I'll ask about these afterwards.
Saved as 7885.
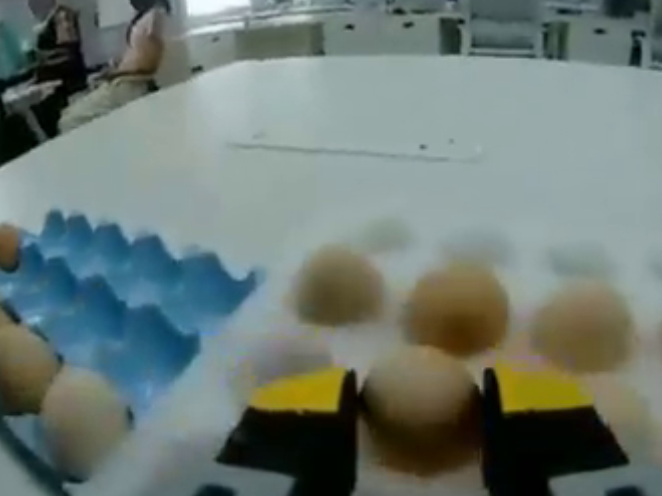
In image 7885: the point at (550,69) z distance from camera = 67.7 centimetres.
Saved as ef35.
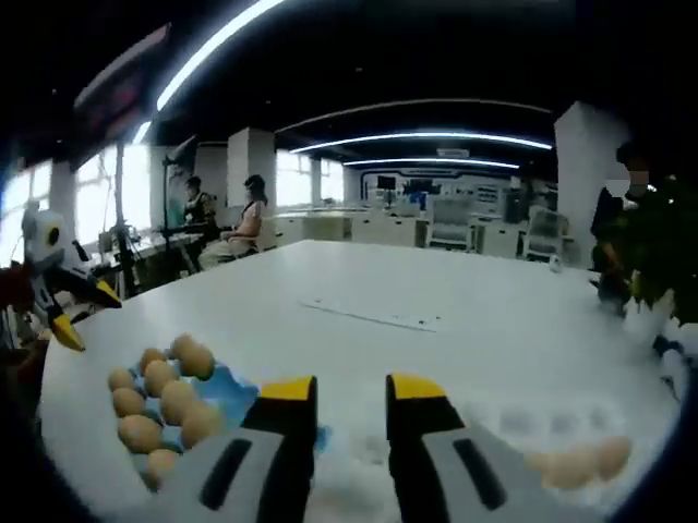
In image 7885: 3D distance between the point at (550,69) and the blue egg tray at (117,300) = 80.4 centimetres.
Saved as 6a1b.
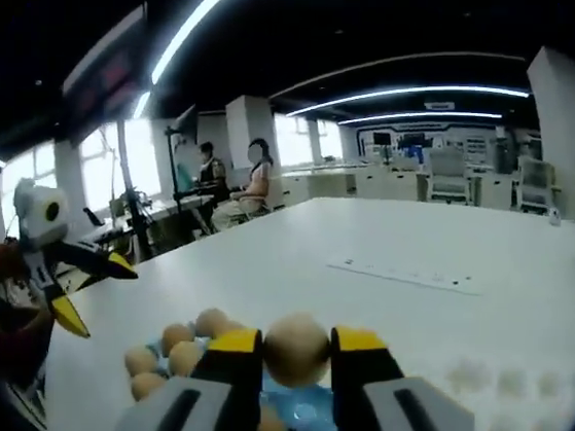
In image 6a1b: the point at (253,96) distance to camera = 402.7 centimetres.
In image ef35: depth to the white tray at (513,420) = 14.7 centimetres.
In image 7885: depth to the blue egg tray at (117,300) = 20.4 centimetres.
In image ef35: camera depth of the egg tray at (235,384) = 18.7 centimetres.
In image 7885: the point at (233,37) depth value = 281.7 centimetres.
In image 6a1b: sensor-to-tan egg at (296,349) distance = 9.5 centimetres.
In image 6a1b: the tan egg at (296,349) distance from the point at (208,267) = 40.6 centimetres.
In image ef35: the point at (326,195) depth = 565.2 centimetres.
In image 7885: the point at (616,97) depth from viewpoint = 49.4 centimetres.
